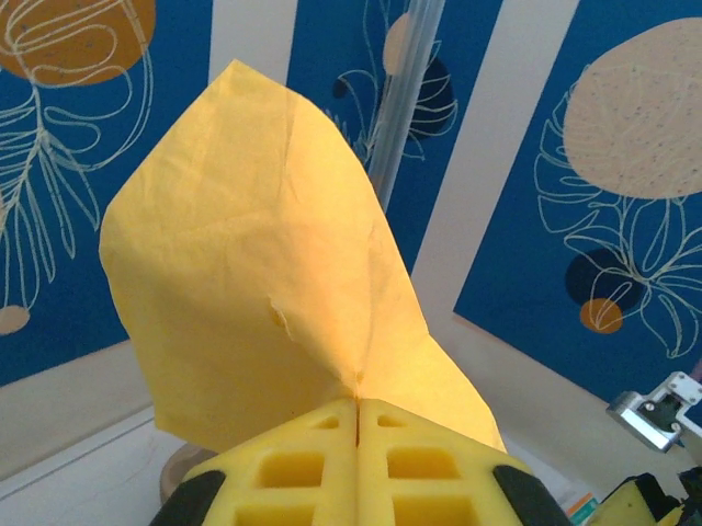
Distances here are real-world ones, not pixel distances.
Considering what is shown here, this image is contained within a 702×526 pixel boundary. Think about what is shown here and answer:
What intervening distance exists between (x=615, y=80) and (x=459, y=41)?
25.6 centimetres

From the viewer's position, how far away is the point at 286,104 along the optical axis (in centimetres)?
11.7

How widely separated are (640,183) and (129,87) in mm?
679

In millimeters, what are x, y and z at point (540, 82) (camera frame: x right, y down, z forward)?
(295, -282, 670)

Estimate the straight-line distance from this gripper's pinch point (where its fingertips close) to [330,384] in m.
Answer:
0.010

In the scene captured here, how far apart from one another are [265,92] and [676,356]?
755 millimetres

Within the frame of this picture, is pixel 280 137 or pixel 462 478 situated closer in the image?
pixel 462 478

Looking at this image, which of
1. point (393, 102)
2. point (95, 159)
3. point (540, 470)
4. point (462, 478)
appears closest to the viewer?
point (462, 478)

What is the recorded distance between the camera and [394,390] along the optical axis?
105mm

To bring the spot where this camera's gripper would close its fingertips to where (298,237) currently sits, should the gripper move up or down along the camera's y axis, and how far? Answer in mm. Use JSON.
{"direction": "up", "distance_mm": 41}

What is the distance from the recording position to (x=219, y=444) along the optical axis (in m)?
0.126

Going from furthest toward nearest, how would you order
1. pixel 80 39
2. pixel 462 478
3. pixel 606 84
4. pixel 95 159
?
1. pixel 606 84
2. pixel 95 159
3. pixel 80 39
4. pixel 462 478

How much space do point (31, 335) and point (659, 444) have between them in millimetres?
618

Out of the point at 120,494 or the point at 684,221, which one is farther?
the point at 684,221

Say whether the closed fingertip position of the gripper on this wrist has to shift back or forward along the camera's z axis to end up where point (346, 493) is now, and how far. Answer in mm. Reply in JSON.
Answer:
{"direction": "back", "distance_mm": 36}

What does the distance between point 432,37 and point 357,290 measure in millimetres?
773

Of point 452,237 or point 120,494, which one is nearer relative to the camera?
point 120,494

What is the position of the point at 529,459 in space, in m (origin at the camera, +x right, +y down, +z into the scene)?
(0.310, 0.345, 0.747)

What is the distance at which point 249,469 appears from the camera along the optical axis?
0.064 meters

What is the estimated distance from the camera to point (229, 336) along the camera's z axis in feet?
0.356

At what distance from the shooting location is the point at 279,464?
0.233ft

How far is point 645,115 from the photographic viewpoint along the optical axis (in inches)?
23.56

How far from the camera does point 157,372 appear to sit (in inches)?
5.02

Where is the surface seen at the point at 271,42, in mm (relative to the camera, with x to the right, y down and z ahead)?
(-104, -286, 557)

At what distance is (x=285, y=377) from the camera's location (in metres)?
0.104

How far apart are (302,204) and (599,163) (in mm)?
678

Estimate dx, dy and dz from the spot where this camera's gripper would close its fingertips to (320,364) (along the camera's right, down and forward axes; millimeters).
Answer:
(-8, -12, 2)
